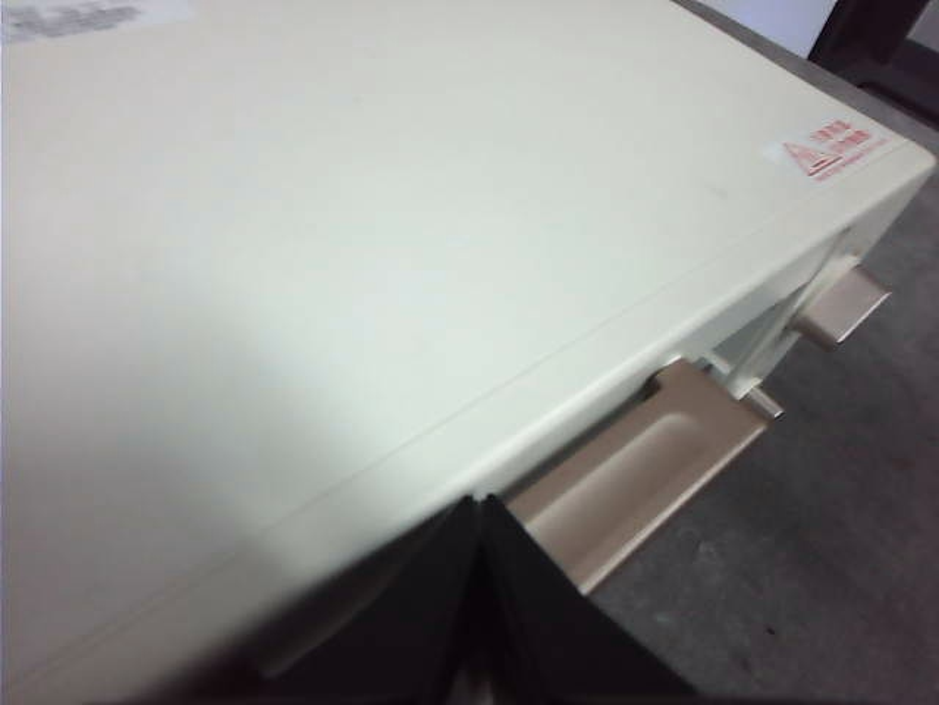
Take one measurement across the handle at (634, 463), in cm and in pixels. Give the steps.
Actual size ≈ 2.3 cm
Endpoints: (606, 431), (676, 510)
Size in the image = √((676 - 606)² + (510 - 431)²) = 106 px
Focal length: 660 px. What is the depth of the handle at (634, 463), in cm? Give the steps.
Distance from the camera = focal length · actual size / size in the image = 660 · 2.3 / 106 = 14.3 cm
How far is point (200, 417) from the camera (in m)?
0.124
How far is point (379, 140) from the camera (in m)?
0.188
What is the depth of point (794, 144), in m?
0.225
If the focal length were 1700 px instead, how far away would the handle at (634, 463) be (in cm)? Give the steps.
Distance from the camera = focal length · actual size / size in the image = 1700 · 2.3 / 106 = 36.9 cm
